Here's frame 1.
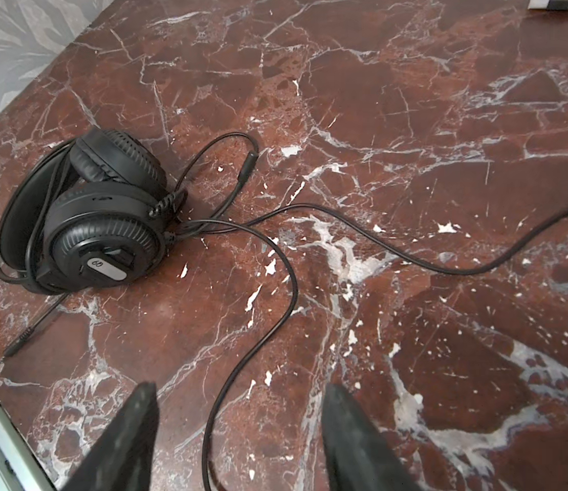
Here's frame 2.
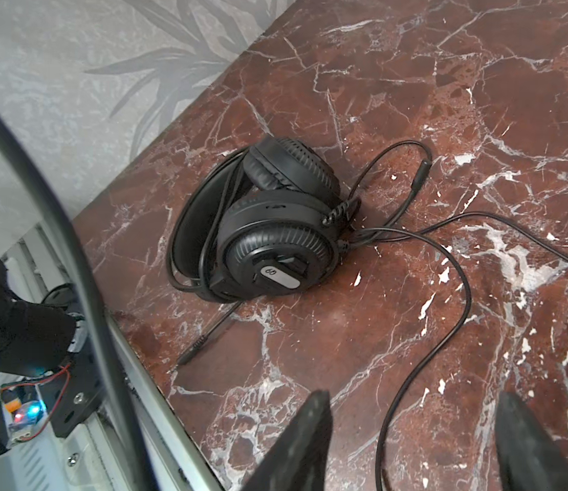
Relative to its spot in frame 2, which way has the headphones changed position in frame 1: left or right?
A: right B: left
B
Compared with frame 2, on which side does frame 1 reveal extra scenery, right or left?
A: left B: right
B
